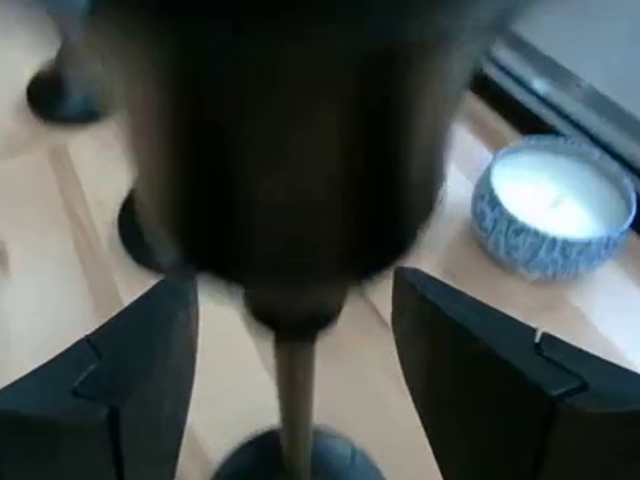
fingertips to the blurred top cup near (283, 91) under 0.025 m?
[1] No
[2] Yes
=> 1
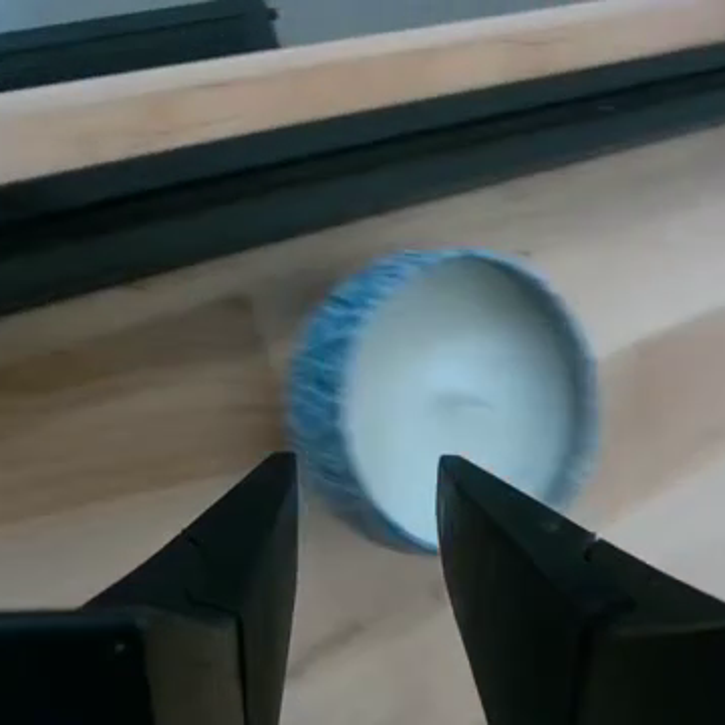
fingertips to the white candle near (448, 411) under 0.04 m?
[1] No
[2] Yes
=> 2
